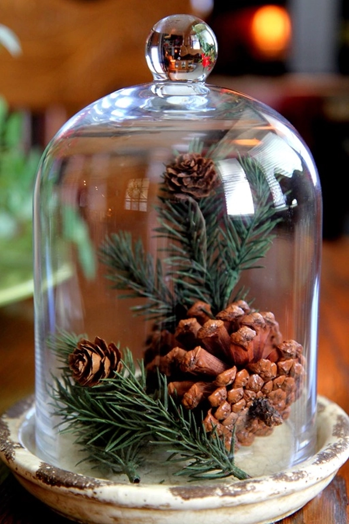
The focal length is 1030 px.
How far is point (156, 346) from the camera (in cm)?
46.0
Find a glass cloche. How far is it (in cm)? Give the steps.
Pixel: (175, 278)
Endpoints: (175, 483), (181, 18)
Size in the image = sqrt((181 - 175)^2 + (483 - 18)^2) = 465 px
Physical size: about 20.5 cm
Depth = focal length * physical size / size in the image = 1030 * 20.5 / 465 = 45.4 cm
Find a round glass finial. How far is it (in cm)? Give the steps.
Pixel: (181, 49)
Endpoints: (145, 51), (217, 46)
Size in the image = sqrt((217 - 145)^2 + (51 - 46)^2) = 72 px
Physical size: about 3.1 cm
Depth = focal length * physical size / size in the image = 1030 * 3.1 / 72 = 44.3 cm
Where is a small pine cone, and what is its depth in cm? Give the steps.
Pixel: (191, 175)
Endpoints: (165, 173), (218, 178)
Size in the image = sqrt((218 - 165)^2 + (178 - 173)^2) = 53 px
Physical size: about 2.4 cm
Depth = focal length * physical size / size in the image = 1030 * 2.4 / 53 = 46.6 cm
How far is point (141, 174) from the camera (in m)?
0.455
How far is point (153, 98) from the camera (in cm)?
45.0
